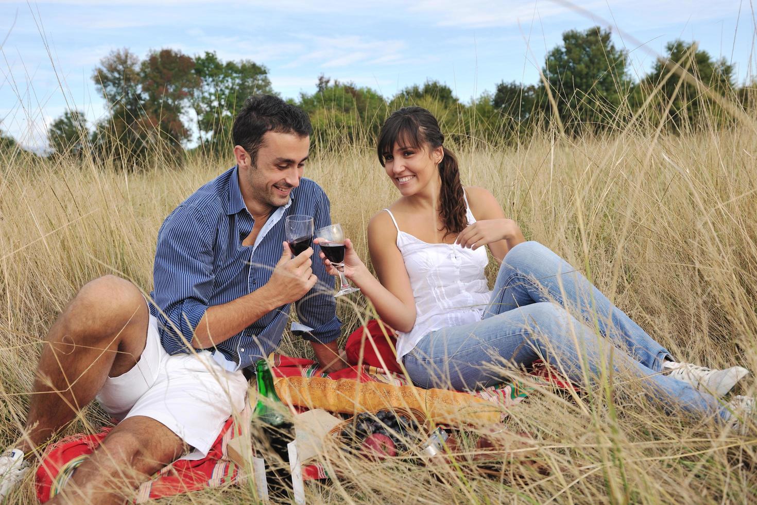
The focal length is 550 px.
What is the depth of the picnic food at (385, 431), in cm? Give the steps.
Opposite edges: (339, 438), (420, 429)
Real size ~ 30.4 cm
Size in pixels = sqrt((420 - 339)**2 + (438 - 429)**2) = 81 px
Depth = focal length * real size / size in pixels = 550 * 30.4 / 81 = 206.4 cm
